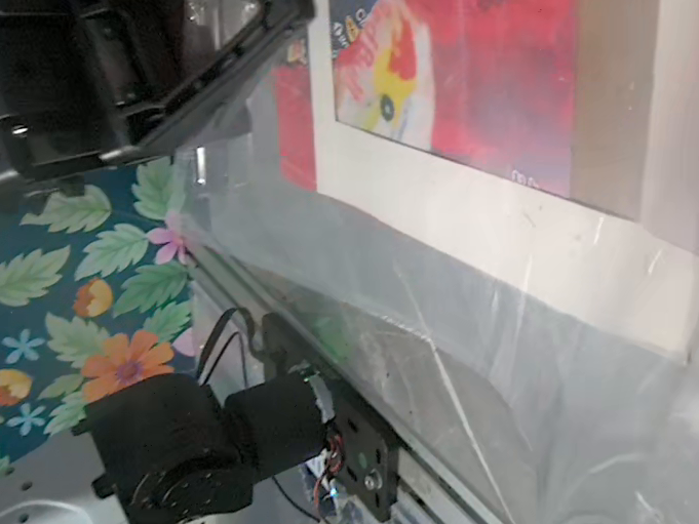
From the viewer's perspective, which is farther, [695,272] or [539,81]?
[539,81]

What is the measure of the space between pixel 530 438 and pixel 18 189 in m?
0.24

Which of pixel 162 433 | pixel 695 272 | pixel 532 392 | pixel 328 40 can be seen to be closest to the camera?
pixel 695 272

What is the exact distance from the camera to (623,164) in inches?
10.06

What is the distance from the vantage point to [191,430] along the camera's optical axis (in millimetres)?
498

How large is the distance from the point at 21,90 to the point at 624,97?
20.5 centimetres

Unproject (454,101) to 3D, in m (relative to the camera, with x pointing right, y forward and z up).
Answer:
(0.054, 0.344, 0.076)

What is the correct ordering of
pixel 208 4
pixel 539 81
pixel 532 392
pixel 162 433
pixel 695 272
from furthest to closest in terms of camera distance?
pixel 162 433, pixel 532 392, pixel 539 81, pixel 208 4, pixel 695 272

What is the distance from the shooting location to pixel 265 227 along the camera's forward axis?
24.09 inches

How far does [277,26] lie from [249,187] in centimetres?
38.1

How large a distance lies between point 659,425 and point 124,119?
0.23 meters

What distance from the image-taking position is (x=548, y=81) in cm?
28.3

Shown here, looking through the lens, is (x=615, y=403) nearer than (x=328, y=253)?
Yes

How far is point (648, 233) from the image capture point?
0.827 ft

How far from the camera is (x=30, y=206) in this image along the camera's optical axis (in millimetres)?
755

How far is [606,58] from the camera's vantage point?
253 millimetres

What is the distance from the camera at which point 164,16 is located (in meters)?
0.28

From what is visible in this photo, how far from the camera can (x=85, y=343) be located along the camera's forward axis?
823 mm

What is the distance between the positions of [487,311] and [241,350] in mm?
393

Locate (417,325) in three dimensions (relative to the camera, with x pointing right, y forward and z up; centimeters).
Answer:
(4.5, 42.9, -3.6)

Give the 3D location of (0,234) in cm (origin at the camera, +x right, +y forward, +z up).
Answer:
(-30.3, 75.4, 2.8)

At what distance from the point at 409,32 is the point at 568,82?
12.0 centimetres

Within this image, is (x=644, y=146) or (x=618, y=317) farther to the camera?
(x=618, y=317)
